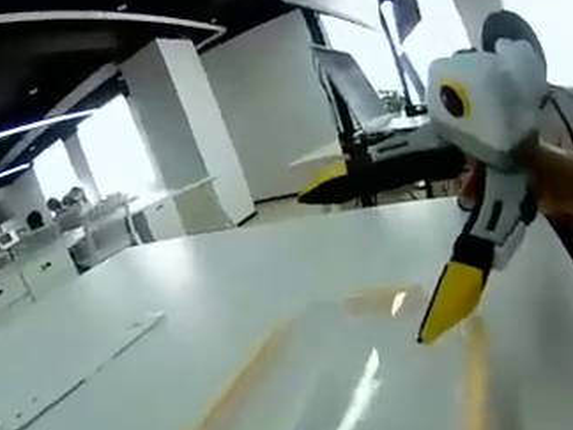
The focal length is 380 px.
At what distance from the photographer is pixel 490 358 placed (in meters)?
0.26

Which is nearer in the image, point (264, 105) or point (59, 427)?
point (59, 427)

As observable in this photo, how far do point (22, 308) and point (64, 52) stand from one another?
3.05 m

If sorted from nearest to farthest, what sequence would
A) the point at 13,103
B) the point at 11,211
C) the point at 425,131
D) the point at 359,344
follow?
the point at 425,131 → the point at 359,344 → the point at 13,103 → the point at 11,211

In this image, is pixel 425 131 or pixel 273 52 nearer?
pixel 425 131

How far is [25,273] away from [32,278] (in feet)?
0.20

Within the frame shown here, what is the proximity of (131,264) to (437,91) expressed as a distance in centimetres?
90.2

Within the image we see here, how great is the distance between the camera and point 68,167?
206.51 inches

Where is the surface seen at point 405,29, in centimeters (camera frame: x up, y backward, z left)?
(88.2, -154.5, -59.8)

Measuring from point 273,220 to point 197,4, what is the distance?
279.9cm

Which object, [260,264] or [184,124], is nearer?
[260,264]

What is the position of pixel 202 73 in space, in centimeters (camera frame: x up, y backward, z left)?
(191.7, -465.4, 101.1)

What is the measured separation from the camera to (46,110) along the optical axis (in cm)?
466.2

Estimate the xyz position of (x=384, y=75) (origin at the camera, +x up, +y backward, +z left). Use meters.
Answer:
(1.748, -4.321, -1.273)

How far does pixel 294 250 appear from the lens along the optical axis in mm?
657

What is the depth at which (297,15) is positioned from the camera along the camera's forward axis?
4486 millimetres

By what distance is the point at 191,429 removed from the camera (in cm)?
26.6

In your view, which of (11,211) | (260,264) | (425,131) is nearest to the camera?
(425,131)

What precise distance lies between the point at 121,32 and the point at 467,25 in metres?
4.07

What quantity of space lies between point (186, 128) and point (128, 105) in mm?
1257

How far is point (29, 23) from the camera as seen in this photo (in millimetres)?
2518

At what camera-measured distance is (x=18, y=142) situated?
16.151 ft

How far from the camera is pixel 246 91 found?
5.01 metres
